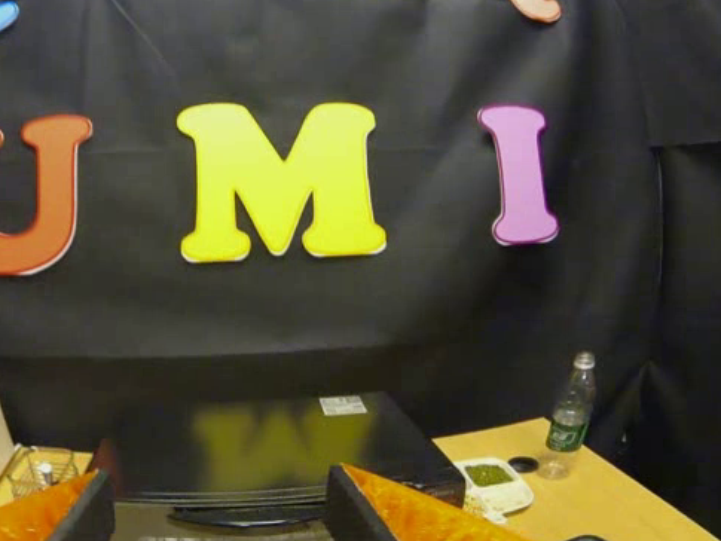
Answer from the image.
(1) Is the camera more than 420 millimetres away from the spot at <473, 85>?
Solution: yep
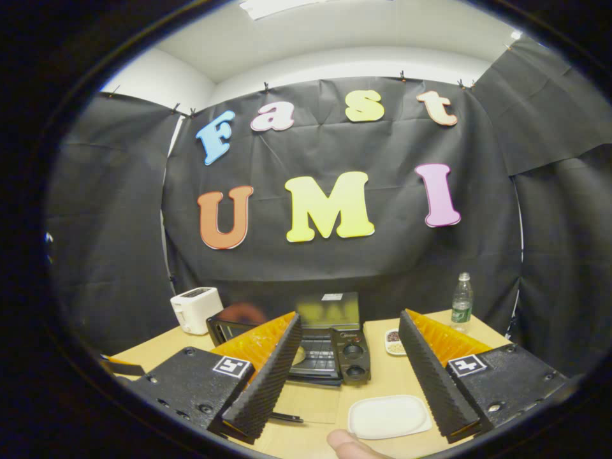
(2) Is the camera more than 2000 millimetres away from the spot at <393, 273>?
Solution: nope
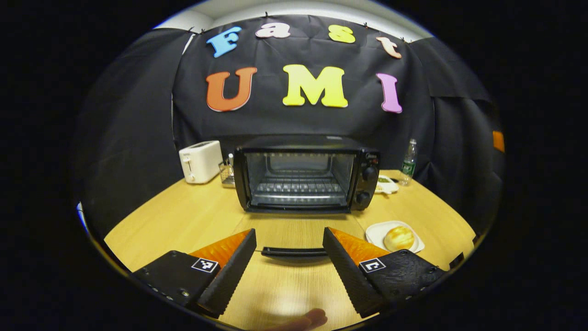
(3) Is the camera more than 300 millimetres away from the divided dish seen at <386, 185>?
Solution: yep
